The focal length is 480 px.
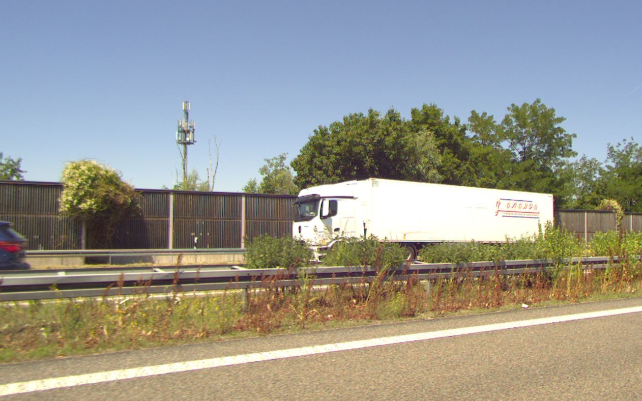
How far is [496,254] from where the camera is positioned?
34.6ft

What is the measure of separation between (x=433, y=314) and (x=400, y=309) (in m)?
0.54

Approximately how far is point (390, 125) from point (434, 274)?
92.2 feet

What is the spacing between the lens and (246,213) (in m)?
29.1

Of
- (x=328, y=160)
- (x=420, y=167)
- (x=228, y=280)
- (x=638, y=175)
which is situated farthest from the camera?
(x=638, y=175)

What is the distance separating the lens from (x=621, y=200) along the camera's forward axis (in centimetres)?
5194

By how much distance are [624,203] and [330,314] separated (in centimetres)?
5564

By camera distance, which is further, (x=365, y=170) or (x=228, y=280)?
(x=365, y=170)

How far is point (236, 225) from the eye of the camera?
28.8 metres

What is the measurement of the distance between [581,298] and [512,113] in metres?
34.0

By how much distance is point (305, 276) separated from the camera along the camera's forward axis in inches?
271

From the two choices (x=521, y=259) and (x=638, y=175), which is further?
(x=638, y=175)

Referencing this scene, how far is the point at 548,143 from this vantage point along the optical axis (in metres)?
41.3

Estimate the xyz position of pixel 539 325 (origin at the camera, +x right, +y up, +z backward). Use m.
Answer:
(3.20, -1.75, -6.85)

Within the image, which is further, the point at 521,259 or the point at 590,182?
the point at 590,182

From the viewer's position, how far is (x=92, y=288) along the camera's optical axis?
6926 mm

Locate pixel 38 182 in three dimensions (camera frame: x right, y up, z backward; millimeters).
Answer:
(-13385, 830, -23900)

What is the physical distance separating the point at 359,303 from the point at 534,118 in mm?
36850

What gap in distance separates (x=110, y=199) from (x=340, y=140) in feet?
50.2

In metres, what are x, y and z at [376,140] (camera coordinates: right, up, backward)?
(4.07, 4.17, -35.16)

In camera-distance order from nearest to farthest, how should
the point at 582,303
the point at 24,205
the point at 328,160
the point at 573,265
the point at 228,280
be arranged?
the point at 228,280 < the point at 582,303 < the point at 573,265 < the point at 24,205 < the point at 328,160

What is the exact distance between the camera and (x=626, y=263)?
11.7 m

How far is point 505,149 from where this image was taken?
4095cm
